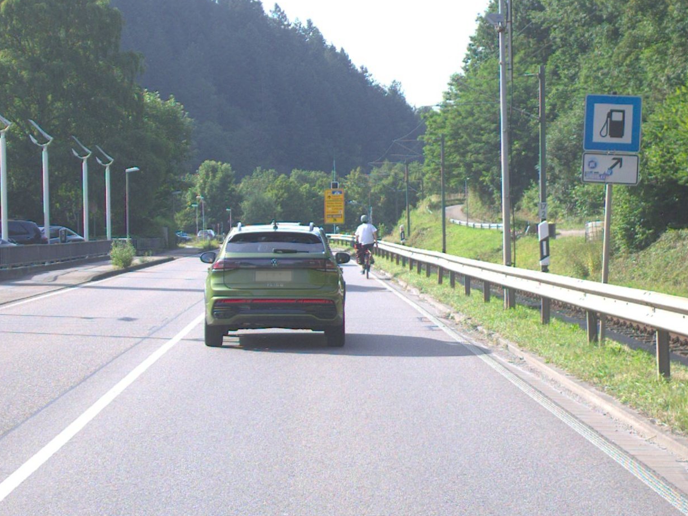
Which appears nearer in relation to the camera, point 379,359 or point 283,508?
point 283,508

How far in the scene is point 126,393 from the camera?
55.6ft

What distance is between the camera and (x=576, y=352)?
66.6 feet

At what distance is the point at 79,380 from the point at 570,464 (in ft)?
23.6

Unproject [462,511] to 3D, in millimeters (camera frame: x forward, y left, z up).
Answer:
(10244, -626, -1334)

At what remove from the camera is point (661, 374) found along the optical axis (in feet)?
57.2

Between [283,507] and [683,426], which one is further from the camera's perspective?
[683,426]

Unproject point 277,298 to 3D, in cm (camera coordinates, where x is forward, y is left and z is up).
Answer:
(2236, 77, -46)

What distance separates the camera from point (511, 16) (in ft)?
95.4

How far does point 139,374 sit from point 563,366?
4.32 metres

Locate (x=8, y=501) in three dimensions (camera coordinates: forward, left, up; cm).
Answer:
(1047, 182, -131)

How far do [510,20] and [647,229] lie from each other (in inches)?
1641

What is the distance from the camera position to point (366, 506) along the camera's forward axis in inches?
411

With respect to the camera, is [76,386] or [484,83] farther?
[484,83]

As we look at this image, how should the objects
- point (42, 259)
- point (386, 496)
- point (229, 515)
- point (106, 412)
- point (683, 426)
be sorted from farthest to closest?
point (42, 259)
point (106, 412)
point (683, 426)
point (386, 496)
point (229, 515)

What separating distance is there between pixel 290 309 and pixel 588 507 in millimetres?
12034

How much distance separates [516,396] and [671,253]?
50.1 metres

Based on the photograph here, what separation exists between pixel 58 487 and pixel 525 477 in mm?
2820

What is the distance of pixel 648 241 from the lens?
2755 inches

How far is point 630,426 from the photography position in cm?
1480

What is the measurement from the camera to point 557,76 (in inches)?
2923

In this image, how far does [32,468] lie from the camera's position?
1190 cm

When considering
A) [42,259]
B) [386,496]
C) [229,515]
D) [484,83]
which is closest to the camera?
[229,515]
